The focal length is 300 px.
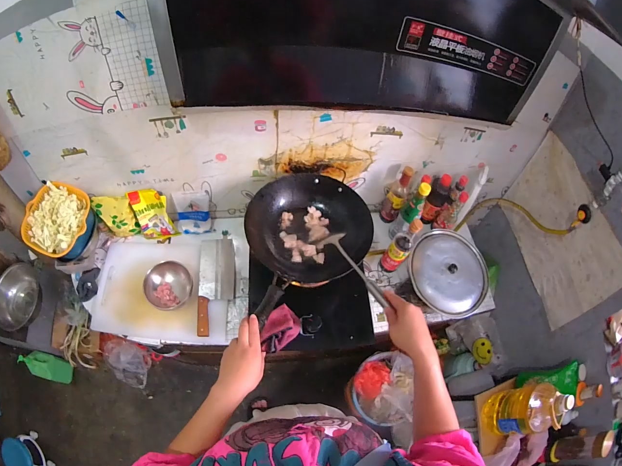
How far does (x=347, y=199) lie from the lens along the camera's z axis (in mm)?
788

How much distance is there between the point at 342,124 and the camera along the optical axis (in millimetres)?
732

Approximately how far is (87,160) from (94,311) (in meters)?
0.482

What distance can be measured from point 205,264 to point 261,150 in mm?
383

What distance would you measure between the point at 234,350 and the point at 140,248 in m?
0.588

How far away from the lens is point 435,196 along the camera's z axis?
986 mm

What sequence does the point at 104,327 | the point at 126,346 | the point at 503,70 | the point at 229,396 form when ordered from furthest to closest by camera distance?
the point at 126,346
the point at 104,327
the point at 503,70
the point at 229,396

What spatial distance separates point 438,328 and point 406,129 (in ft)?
2.993

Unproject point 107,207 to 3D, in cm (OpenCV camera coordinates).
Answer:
(-63.3, -8.1, 77.8)

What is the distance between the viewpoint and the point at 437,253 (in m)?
0.878

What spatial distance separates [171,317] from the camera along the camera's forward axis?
2.501 feet

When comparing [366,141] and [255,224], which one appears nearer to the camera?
[255,224]

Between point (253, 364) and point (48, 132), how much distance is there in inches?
31.35

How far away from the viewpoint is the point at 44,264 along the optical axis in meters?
1.094

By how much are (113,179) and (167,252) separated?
0.950 feet

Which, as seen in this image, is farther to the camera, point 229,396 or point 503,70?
point 503,70

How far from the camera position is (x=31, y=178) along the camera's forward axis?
660 mm

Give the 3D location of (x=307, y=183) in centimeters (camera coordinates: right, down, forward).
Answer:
(-0.9, -13.7, 82.4)

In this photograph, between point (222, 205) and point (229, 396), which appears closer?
point (229, 396)

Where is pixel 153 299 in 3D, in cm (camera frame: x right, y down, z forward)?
(-45.1, 19.8, 76.5)

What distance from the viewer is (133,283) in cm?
79.2

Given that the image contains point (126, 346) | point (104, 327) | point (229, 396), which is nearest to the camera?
point (229, 396)

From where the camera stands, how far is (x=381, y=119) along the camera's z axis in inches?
28.63
